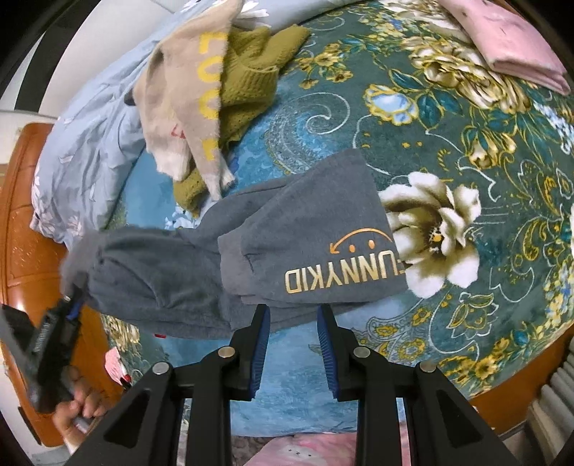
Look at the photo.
> Checking: how far is the beige sweater seen at <187, 93> from my camera right now? [mm] No need to be exact. Digits only.
254
> Is the floral bedspread seen at <466, 151> at less than 400 millimetres from the camera?
yes
> From the olive knit garment seen at <251, 72>, how far is point <344, 88>? [mm] No need to be exact. Digits only.
139
